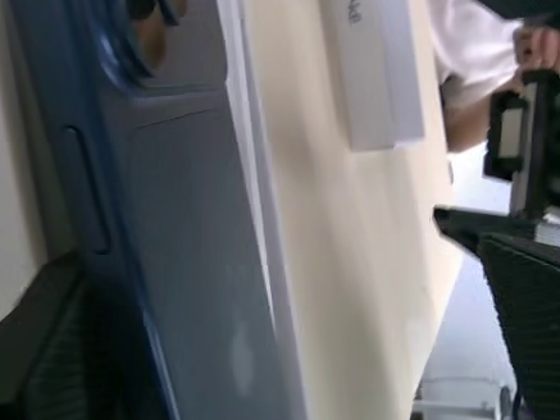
What's the 3D distance the surface at (5,117) to the surface at (145,80)? Reply in plain English.
A string stretched from the surface at (5,117) to the surface at (145,80) would measure 3.2cm.
Estimate how far from the lens the surface at (145,80) is. Reply in plain English.
The surface at (145,80) sits 8.3cm from the camera.
When you look at this picture and think about how far things are from the camera, which would you say is nearer, the surface at (131,386) or the surface at (531,215)? Reply in plain English.
Between the surface at (531,215) and the surface at (131,386), the nearer to the camera turns out to be the surface at (131,386).
Who's closer to the camera, the surface at (415,293) or the surface at (104,19)? Reply in plain English.
Measured from the camera, the closer of the surface at (415,293) and the surface at (104,19) is the surface at (104,19).
In terms of depth, which comes first from the camera: the surface at (558,418) or the surface at (5,117)? Reply in plain English.
Measured from the camera, the closer of the surface at (558,418) and the surface at (5,117) is the surface at (558,418).
Give an estimate of the distance between the surface at (531,215) and the surface at (415,293). Reply in plain English.
Taking depth into account, the surface at (531,215) and the surface at (415,293) are 23.9cm apart.
